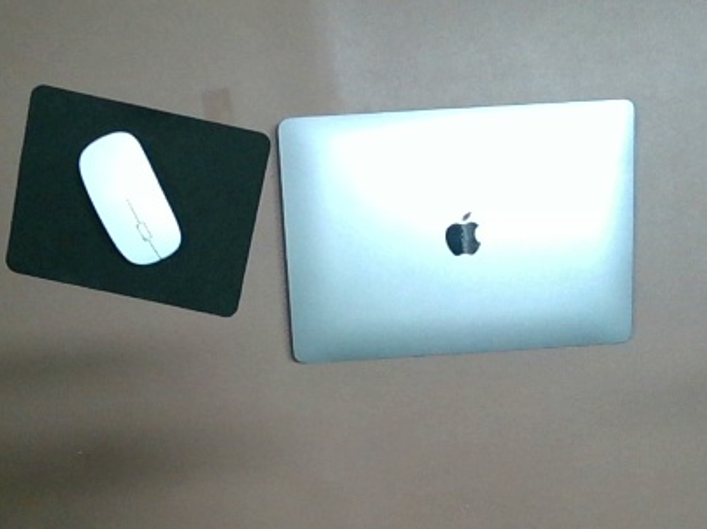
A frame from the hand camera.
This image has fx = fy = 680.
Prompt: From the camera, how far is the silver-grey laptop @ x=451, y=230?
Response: approx. 58.6 centimeters

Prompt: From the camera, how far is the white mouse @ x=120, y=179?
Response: approx. 56.1 centimeters

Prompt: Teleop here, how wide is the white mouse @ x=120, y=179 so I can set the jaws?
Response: approx. 5.7 centimeters

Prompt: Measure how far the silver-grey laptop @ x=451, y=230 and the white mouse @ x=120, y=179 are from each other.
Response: approx. 28.3 centimeters

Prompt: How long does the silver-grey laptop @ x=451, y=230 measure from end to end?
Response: approx. 30.2 centimeters

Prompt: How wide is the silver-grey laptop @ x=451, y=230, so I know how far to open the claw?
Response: approx. 21.0 centimeters

